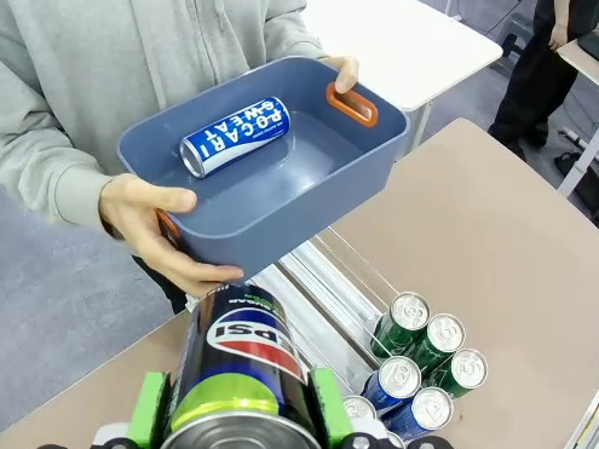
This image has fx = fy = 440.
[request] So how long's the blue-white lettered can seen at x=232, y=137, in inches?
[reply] ~5.6 in
